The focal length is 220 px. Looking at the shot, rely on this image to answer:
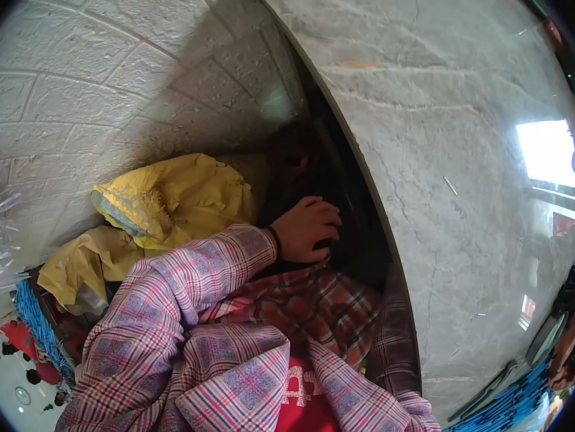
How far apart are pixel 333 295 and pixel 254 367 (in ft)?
1.131

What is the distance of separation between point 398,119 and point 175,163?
18.33 inches

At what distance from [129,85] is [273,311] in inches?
16.50

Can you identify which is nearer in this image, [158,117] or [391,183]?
[391,183]

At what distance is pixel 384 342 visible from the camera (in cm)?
28.3

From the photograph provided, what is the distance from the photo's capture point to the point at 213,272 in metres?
0.261

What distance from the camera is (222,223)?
0.636 meters

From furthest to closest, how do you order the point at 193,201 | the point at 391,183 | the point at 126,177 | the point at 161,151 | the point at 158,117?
1. the point at 193,201
2. the point at 161,151
3. the point at 126,177
4. the point at 158,117
5. the point at 391,183

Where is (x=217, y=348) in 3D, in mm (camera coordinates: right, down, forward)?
(-67, 129, 179)

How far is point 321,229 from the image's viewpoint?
38.3 centimetres

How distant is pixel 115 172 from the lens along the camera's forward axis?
403 mm

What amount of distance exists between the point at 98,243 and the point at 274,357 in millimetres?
662

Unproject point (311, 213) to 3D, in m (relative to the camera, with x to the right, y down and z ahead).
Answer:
(0.043, -0.005, 0.389)

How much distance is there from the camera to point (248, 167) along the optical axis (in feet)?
2.339

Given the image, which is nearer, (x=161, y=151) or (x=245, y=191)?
(x=161, y=151)

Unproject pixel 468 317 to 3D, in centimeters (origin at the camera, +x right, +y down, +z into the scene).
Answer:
(17.9, 9.8, 14.3)

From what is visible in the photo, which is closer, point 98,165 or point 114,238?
point 98,165

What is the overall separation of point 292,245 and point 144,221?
1.058 feet

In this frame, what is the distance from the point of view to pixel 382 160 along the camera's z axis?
13.4 centimetres

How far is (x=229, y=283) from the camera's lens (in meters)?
0.293

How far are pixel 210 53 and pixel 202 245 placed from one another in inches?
10.42

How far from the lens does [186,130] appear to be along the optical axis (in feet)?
1.446

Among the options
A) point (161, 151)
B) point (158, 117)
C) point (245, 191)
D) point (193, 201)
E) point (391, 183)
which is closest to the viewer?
point (391, 183)
